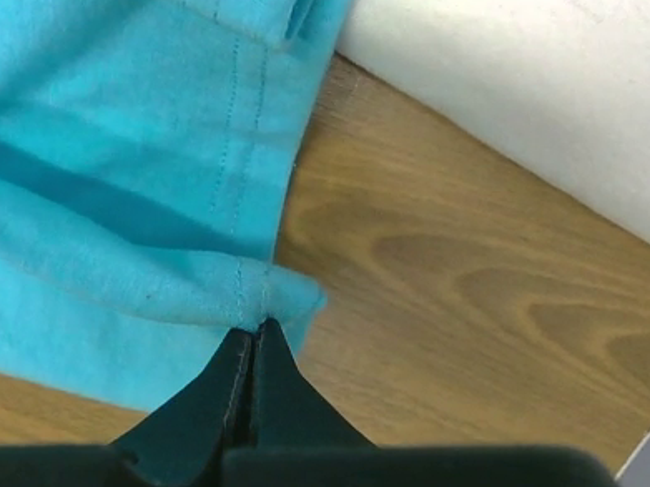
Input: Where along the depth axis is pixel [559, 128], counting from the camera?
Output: 12.2 centimeters
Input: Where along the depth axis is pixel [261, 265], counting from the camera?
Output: 16.4 centimeters
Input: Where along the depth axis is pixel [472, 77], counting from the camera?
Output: 11.7 centimeters
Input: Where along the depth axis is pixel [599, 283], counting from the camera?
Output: 18.7 centimeters
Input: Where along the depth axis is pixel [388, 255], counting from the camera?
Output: 17.8 centimeters
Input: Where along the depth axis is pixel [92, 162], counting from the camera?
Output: 15.8 centimeters
